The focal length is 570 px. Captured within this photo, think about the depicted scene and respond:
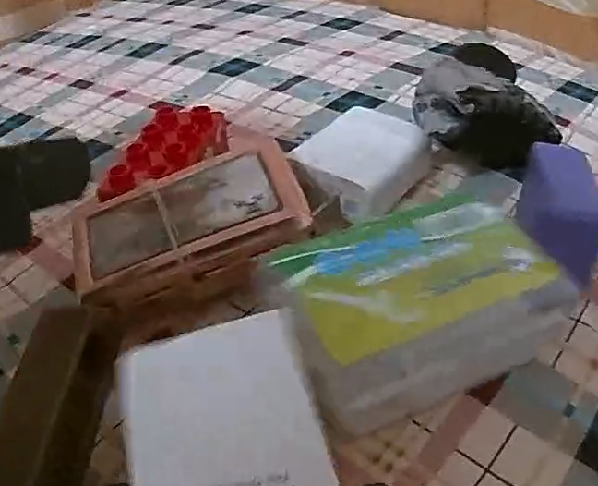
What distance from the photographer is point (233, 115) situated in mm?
276

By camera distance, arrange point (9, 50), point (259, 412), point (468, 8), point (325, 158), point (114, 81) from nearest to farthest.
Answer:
1. point (259, 412)
2. point (325, 158)
3. point (114, 81)
4. point (468, 8)
5. point (9, 50)

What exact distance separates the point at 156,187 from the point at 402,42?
0.768 feet

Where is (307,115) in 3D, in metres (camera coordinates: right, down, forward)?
(0.005, -0.062, 0.270)

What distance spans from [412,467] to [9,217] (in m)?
0.106

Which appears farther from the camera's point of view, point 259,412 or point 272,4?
point 272,4

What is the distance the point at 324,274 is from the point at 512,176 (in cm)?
12.3

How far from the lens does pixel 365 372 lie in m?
0.124

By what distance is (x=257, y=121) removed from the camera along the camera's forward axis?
269mm

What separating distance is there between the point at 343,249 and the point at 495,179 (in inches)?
4.12

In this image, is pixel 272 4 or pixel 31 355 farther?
pixel 272 4

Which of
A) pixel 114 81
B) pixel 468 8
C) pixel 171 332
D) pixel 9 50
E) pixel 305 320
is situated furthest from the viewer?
pixel 9 50

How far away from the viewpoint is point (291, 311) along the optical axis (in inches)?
5.28

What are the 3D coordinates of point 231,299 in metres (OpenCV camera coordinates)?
(-0.021, 0.018, 0.175)

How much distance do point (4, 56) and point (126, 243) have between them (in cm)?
35.6

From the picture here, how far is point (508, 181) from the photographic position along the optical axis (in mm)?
224

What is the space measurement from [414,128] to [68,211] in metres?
0.142

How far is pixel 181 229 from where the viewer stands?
0.166 meters

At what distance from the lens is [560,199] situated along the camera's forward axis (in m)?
0.151

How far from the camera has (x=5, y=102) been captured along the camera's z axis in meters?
0.333

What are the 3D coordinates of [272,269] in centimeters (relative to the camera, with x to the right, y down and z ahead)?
(-0.7, 0.7, 14.7)

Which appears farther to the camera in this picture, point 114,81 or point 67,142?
point 114,81

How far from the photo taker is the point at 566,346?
0.156 metres
